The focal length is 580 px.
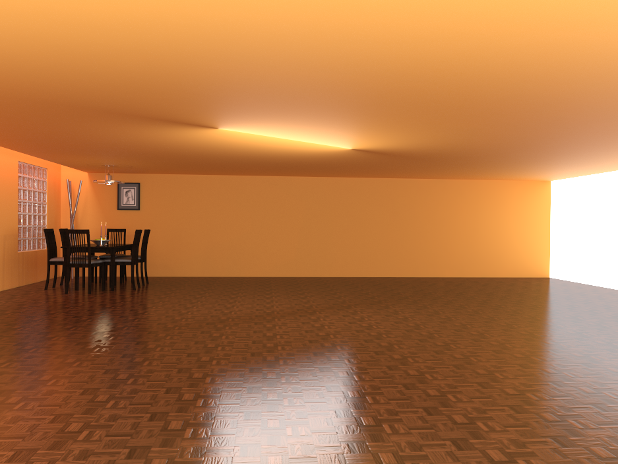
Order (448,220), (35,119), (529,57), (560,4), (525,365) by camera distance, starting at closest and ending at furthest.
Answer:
(560,4) → (529,57) → (525,365) → (35,119) → (448,220)

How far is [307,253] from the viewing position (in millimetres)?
10009

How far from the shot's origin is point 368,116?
4.50 meters

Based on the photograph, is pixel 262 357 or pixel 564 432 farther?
pixel 262 357

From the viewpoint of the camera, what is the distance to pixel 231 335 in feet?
15.1

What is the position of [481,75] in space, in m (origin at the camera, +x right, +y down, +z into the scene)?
(0.96, -0.87, 3.25)

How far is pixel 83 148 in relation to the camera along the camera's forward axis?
262 inches

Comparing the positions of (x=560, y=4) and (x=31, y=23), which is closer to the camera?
(x=560, y=4)

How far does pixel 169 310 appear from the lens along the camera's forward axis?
5941 millimetres

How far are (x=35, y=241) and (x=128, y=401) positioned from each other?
6.65m

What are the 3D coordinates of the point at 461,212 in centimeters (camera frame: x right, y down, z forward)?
(267, -34, 1021)

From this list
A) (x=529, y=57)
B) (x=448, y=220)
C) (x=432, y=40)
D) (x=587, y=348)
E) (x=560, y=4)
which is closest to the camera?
(x=560, y=4)

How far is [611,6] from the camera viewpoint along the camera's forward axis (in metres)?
2.21

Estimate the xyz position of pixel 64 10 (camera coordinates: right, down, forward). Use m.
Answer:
(-0.98, -0.88, 2.36)

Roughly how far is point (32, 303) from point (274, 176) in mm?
4616

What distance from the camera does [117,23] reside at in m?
2.50

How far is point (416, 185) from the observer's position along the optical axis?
33.3 feet

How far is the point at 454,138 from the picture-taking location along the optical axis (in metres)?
5.53

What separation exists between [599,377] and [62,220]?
8.61 m

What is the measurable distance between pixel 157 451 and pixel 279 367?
139 cm

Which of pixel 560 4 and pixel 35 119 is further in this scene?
pixel 35 119

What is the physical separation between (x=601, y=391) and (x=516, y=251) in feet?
24.7

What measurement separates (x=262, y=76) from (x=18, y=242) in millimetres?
6133
